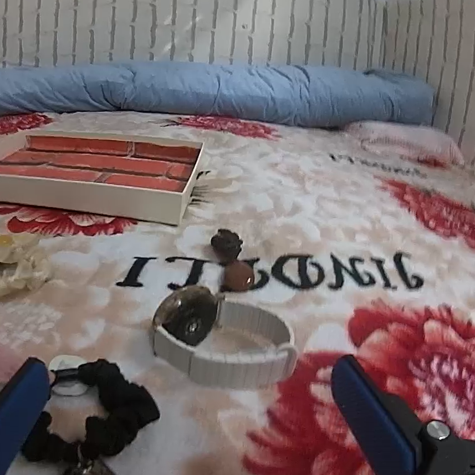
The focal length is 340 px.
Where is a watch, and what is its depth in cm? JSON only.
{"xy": [185, 317], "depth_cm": 19.4}
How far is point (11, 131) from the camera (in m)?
0.710
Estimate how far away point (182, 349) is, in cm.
17.1
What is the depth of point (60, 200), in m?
0.348
